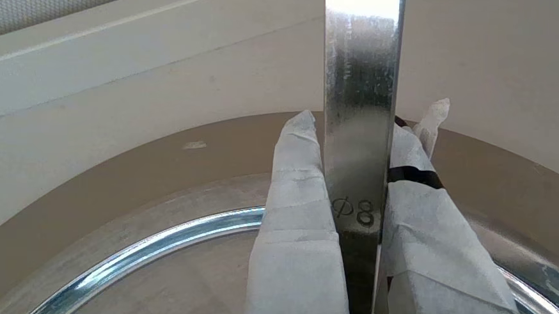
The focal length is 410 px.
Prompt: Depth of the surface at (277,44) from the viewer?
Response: It's roughly 19.9 cm from the lens.

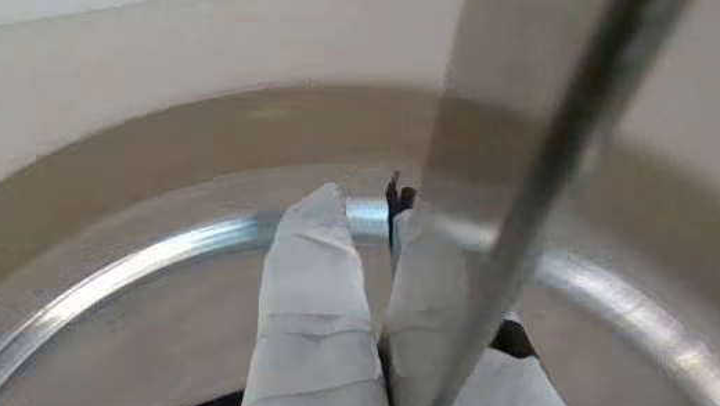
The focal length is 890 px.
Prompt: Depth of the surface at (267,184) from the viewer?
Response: It's roughly 24.4 cm from the lens.

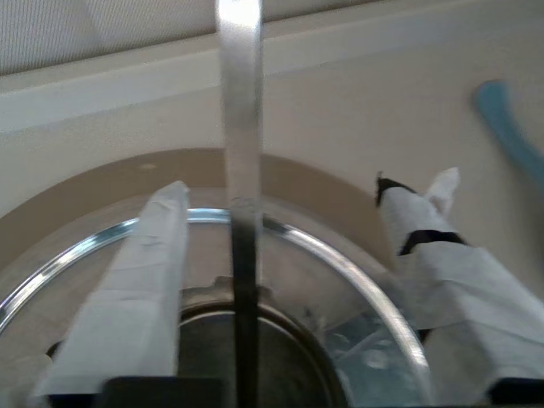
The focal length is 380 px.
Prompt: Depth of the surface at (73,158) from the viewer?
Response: It's roughly 23.2 cm from the lens.

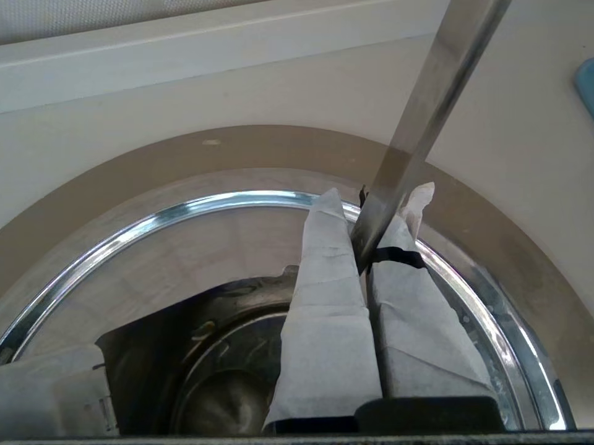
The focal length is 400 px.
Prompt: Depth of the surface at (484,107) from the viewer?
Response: It's roughly 22.4 cm from the lens.

